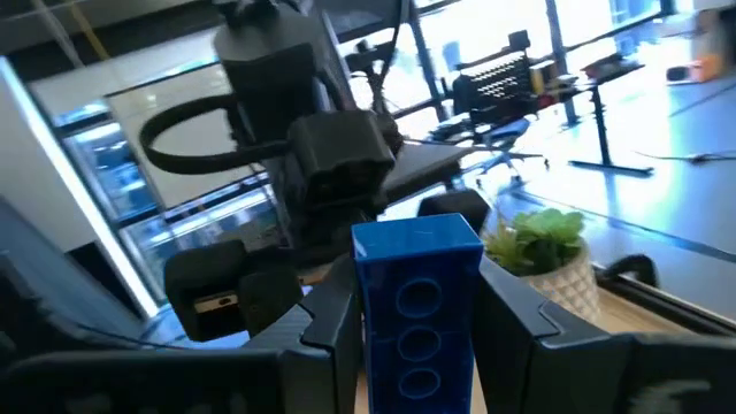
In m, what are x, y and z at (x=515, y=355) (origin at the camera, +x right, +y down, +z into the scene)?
(0.026, 0.028, 0.069)

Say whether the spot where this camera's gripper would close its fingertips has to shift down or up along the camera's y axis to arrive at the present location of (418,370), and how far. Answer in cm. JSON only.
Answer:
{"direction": "down", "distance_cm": 2.6}

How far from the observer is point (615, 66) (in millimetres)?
2520

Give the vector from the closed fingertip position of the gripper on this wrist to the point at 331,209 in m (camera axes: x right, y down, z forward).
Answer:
(-0.036, -0.017, 0.113)

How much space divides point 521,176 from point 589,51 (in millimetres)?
1752

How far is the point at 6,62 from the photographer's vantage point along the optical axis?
291.8 centimetres

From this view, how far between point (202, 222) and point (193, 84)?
1202 millimetres

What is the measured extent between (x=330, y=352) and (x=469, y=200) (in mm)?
209

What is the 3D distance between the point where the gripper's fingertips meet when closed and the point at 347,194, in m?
0.108

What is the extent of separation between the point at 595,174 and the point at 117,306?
4201 mm

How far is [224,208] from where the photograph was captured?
322.1 cm

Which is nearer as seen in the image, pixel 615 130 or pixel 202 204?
pixel 202 204

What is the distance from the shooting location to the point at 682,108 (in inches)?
145.22

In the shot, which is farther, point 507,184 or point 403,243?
point 507,184

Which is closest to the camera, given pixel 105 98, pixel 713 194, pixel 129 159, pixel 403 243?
pixel 403 243

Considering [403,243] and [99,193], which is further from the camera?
[99,193]

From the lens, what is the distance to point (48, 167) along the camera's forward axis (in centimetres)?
297.8

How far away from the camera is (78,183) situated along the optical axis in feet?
10.339

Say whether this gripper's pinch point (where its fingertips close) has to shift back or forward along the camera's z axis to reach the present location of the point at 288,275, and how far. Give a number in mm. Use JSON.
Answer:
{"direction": "forward", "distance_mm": 82}

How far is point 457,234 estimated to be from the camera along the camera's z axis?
0.301 feet

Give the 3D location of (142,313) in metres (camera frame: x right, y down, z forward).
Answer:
(-2.120, 0.967, 3.370)

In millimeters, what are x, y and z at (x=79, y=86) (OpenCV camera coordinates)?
(-2503, -1025, 3131)

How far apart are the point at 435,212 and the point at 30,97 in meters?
4.094

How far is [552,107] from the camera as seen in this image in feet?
8.080

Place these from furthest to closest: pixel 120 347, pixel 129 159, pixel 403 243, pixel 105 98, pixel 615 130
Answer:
pixel 615 130
pixel 129 159
pixel 105 98
pixel 120 347
pixel 403 243

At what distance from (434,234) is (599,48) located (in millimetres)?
5001

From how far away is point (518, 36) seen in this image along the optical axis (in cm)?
219.6
